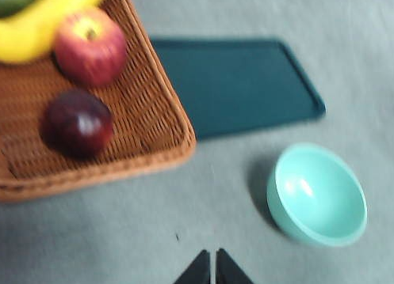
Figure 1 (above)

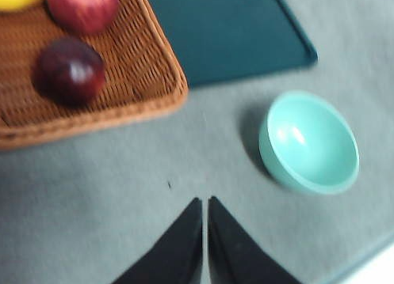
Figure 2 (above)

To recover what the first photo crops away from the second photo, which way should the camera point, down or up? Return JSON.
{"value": "down"}
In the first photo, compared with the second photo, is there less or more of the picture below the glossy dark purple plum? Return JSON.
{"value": "less"}
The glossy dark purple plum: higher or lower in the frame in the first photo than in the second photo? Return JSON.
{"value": "lower"}
